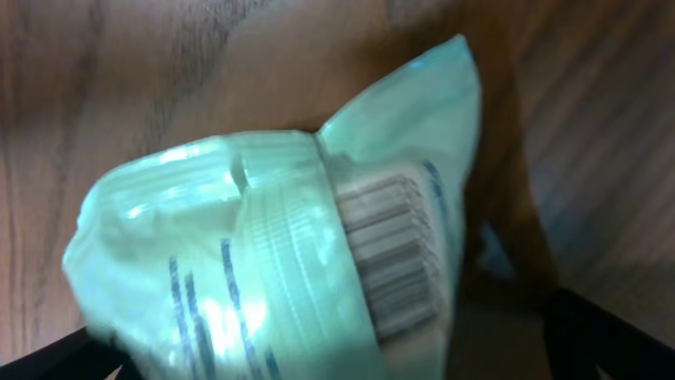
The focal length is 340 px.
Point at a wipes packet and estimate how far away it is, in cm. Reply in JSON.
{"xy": [264, 257], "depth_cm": 4.6}
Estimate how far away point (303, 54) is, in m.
0.069
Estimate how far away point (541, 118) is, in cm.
7.3
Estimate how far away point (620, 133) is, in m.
0.074
